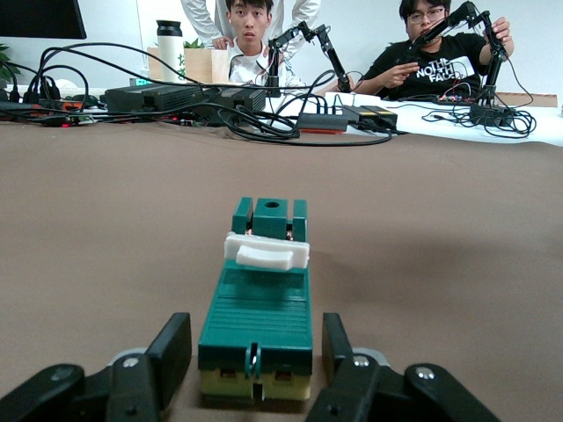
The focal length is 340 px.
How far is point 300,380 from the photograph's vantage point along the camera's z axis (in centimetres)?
13.0

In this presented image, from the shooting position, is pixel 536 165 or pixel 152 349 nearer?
pixel 152 349

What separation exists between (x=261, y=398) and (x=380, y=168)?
350 millimetres

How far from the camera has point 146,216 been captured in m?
0.285

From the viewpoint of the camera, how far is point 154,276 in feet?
0.688

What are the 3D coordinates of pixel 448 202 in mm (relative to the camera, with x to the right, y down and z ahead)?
(162, -12, 336)

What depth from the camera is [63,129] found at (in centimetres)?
58.3

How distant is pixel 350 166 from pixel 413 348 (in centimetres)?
30.1

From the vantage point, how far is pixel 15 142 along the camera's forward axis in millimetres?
491

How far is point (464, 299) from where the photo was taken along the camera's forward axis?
19.9 centimetres

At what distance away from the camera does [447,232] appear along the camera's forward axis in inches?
10.92

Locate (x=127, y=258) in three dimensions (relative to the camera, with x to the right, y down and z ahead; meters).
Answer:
(-0.104, 0.029, 0.227)

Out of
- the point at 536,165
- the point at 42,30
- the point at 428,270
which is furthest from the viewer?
the point at 42,30

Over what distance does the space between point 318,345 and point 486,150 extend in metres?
0.510

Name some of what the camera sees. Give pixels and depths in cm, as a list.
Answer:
- load switch (261, 300): 14.8 cm

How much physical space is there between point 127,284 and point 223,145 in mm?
344

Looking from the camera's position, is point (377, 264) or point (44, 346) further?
point (377, 264)

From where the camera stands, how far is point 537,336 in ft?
0.568
